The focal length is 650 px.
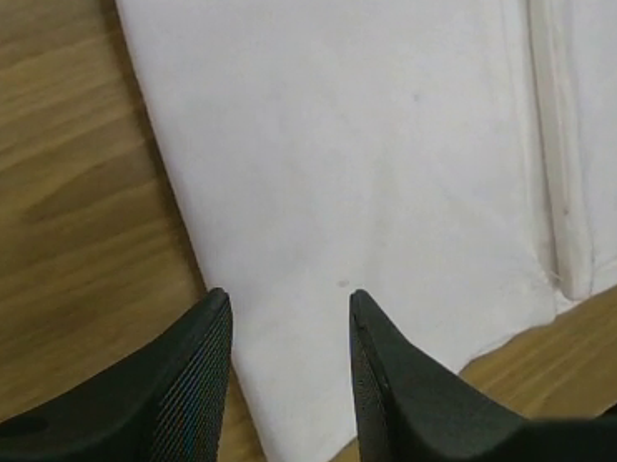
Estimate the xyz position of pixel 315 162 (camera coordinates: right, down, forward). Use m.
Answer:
(0.002, -0.021, 0.194)

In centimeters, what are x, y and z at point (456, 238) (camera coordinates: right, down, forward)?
(5.1, 0.3, 22.3)

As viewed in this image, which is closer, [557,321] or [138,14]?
[138,14]

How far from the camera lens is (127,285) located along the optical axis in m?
0.184

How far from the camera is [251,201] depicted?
0.618ft

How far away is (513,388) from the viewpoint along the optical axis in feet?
0.865

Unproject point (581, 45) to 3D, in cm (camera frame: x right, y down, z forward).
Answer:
(9.7, -6.6, 22.8)

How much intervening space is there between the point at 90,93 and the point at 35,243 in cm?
4.2

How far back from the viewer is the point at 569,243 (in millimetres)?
243

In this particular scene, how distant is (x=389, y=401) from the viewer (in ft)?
0.277

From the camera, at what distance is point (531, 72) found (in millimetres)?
222

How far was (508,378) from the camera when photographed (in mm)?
261

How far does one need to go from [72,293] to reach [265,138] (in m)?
0.068

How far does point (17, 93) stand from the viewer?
0.161 m

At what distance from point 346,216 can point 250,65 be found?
55 mm

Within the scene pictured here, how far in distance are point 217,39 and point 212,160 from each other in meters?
0.033

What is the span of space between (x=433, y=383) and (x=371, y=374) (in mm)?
10

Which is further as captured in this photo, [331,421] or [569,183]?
[569,183]

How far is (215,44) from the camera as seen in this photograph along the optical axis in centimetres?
17.3

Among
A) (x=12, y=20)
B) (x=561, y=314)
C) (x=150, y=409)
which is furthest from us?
(x=561, y=314)

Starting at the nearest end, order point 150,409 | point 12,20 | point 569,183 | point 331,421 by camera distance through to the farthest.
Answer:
point 150,409 < point 12,20 < point 331,421 < point 569,183

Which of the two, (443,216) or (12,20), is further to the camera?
(443,216)

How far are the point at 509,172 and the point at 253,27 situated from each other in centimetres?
10.5
